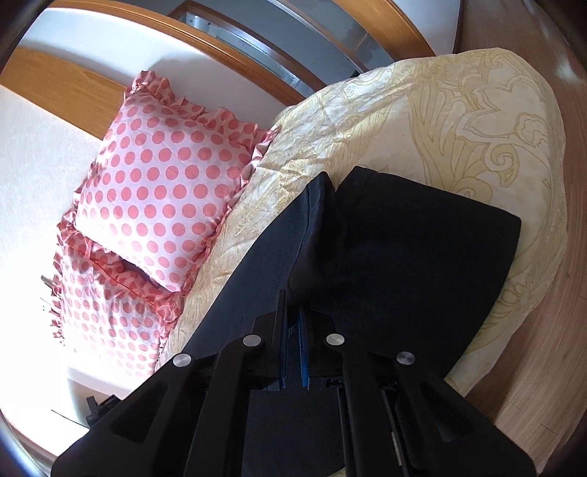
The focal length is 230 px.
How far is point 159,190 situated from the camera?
38.6cm

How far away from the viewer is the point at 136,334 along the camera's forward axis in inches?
18.13

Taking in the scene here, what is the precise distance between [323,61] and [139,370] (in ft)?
9.246

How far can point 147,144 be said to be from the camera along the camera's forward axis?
36.0 centimetres

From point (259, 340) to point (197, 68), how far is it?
684 millimetres

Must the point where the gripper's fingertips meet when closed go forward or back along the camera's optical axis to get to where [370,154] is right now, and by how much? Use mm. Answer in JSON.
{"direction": "forward", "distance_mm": 44}

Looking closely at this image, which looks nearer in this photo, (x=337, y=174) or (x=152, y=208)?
(x=337, y=174)

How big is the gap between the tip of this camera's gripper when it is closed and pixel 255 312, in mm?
61

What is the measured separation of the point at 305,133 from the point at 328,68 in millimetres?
2393

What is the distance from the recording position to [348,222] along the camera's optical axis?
14.5 centimetres

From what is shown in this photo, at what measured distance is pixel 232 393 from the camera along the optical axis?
50 millimetres

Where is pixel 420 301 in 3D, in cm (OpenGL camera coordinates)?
(6.1, -3.1, -9.4)

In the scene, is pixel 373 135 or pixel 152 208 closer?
pixel 373 135

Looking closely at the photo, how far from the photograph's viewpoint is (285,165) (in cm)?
29.6

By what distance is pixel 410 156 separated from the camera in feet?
0.451

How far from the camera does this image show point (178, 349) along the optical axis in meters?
0.373

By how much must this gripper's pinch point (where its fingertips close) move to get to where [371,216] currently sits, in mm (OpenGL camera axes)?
(47, 50, -4)

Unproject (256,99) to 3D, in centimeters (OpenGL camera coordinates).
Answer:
(-10.5, 39.6, -55.5)

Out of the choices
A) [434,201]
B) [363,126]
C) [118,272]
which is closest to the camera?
[434,201]

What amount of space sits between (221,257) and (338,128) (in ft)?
0.864

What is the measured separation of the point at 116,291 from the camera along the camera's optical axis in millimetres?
452

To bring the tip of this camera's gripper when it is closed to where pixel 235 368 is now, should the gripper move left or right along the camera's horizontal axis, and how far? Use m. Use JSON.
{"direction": "left", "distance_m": 0.019}

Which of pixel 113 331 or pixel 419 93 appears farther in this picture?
pixel 113 331

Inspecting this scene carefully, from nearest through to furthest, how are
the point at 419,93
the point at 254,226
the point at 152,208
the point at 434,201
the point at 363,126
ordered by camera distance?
the point at 434,201, the point at 419,93, the point at 363,126, the point at 254,226, the point at 152,208

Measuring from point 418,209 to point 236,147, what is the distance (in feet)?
1.379

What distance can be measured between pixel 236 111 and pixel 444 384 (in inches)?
25.79

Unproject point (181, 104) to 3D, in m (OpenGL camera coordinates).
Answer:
(-0.273, 0.327, -0.432)
